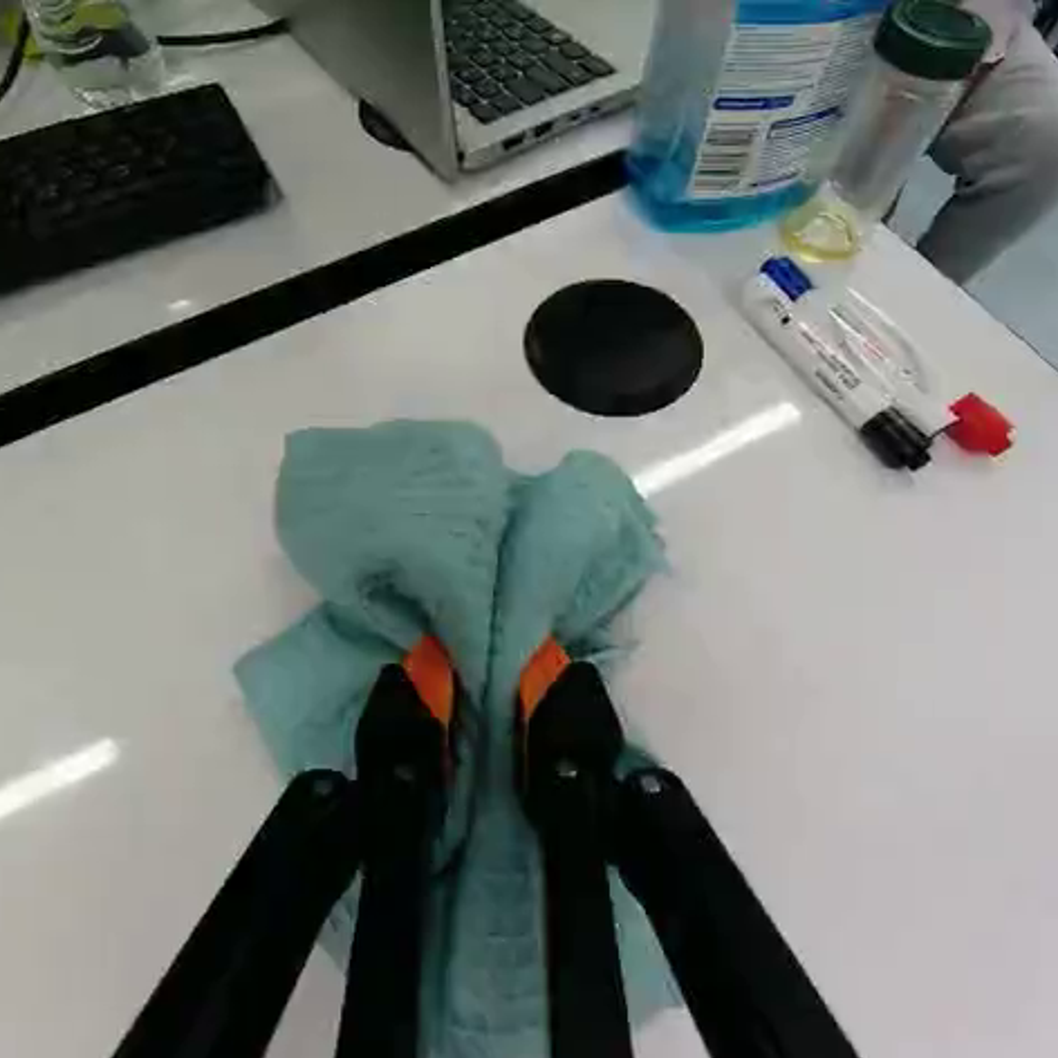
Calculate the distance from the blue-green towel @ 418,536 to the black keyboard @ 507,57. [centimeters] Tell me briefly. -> Approximately 36.5 cm.
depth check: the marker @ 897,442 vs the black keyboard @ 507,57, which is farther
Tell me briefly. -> The black keyboard is more distant.
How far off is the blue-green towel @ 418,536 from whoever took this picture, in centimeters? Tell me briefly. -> Estimated at 14.6 cm.
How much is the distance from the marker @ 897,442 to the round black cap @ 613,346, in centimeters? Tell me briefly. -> They're about 13.6 cm apart.
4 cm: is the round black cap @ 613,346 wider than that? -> Yep
